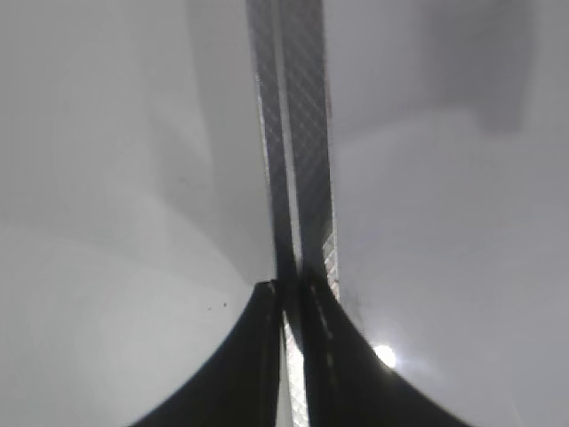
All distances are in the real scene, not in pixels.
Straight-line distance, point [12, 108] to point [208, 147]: 2 in.
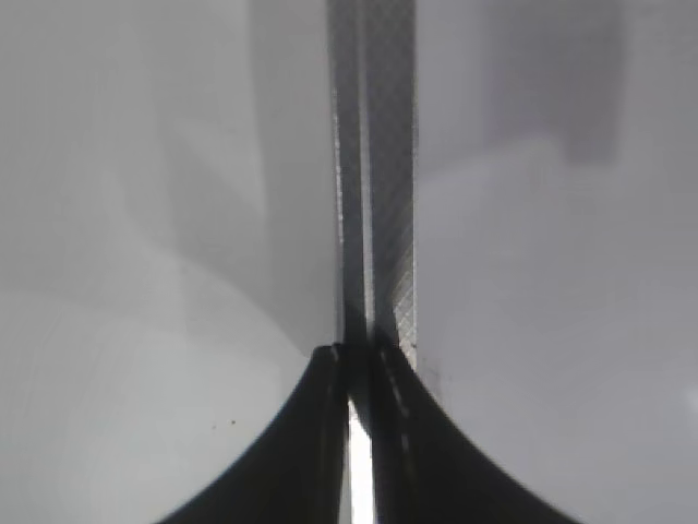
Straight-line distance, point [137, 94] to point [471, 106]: 3 in.
